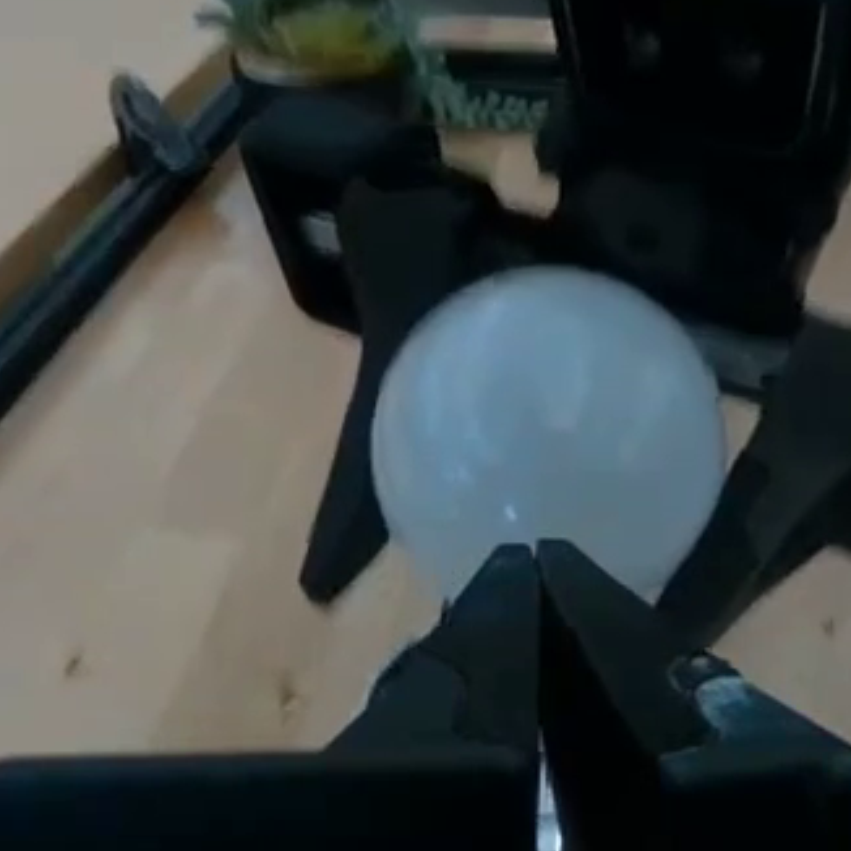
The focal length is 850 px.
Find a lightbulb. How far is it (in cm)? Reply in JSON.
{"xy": [546, 429], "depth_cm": 12.4}
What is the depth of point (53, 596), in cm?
28.7
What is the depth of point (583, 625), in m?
0.080
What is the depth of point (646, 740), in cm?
6.1
